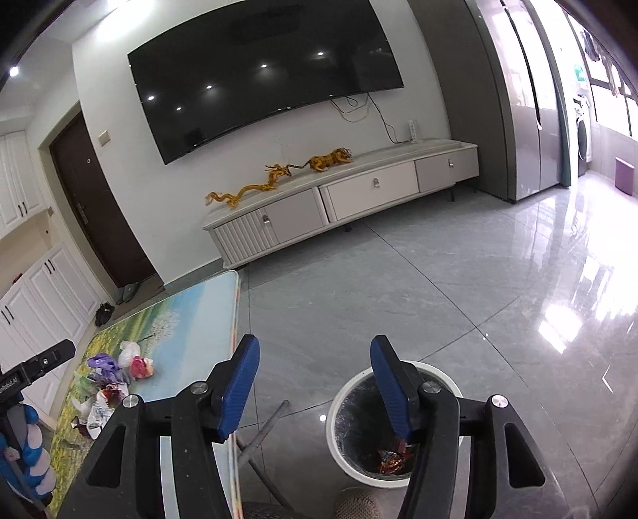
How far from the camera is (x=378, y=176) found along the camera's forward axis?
1.256 m

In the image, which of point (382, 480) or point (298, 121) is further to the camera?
point (298, 121)

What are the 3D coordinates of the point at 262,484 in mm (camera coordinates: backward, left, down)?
(-499, 146, 581)

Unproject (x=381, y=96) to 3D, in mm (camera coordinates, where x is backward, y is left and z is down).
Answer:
(-1246, -435, -1199)

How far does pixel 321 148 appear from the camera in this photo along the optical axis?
54.23 inches

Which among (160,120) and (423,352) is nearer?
(423,352)

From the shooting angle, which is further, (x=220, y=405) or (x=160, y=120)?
(x=160, y=120)

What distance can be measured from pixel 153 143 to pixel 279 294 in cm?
121.6

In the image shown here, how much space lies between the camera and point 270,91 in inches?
42.20

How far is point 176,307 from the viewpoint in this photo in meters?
0.477

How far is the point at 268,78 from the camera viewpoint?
3.359ft

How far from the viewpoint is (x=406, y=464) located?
1.309 ft

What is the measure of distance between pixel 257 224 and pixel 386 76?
127.0cm

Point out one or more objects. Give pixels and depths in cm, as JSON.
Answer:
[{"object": "white-rimmed bin", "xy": [343, 403], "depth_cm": 42.4}]

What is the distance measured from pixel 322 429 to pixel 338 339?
345mm

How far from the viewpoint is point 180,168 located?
1227mm

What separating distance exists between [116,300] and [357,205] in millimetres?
2460

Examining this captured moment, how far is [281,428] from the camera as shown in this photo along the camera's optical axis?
652 mm
